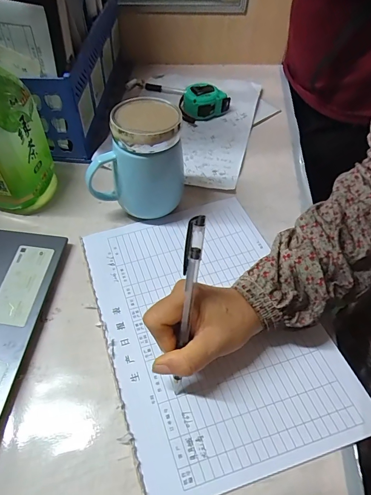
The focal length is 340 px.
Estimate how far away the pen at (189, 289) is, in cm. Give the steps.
Opposite edges: (198, 215), (174, 393)
True size across the view ≈ 14.9 cm
Size in the image = sqrt((198 - 174)^2 + (393 - 215)^2) = 180 px
Depth = focal length * true size / size in the image = 340 * 14.9 / 180 = 28.1 cm
